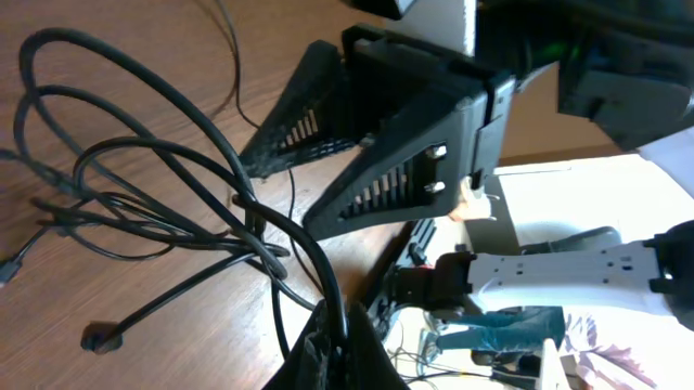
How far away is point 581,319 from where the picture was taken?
1732 mm

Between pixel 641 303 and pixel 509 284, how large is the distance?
0.13m

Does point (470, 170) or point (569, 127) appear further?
point (569, 127)

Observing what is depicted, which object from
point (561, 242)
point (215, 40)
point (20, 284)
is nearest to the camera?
point (20, 284)

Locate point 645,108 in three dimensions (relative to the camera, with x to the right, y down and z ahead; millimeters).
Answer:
(154, -45, 180)

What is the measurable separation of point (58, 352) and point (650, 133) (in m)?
0.42

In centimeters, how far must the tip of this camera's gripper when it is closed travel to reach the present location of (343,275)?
43.2

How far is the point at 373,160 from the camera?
0.14 meters

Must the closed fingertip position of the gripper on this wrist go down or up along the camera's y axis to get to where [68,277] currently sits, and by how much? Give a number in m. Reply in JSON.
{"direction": "down", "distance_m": 0.030}

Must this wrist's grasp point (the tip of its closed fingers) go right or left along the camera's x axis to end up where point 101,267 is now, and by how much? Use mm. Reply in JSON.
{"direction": "left", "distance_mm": 203}

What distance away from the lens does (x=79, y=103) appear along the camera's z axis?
0.29 meters

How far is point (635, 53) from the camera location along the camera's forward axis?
16.2cm

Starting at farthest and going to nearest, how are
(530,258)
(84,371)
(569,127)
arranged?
(569,127)
(530,258)
(84,371)

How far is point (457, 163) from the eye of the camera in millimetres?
151

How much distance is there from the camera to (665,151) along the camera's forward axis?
206 millimetres

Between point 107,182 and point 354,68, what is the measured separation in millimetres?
242

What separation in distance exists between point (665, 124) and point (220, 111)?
1.232ft

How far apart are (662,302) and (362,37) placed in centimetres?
36.9

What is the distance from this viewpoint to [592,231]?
2259 millimetres

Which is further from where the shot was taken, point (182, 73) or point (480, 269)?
point (480, 269)

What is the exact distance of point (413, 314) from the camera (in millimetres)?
674

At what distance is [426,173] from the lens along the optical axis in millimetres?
155

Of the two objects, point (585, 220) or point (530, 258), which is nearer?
point (530, 258)

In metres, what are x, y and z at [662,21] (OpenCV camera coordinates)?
(0.134, -0.075, 0.149)

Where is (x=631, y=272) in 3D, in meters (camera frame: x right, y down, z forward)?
(0.283, 0.077, 0.347)

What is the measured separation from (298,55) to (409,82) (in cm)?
37.8

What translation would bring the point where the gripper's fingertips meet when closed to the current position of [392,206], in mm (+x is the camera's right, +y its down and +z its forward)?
(21, -29, 63)
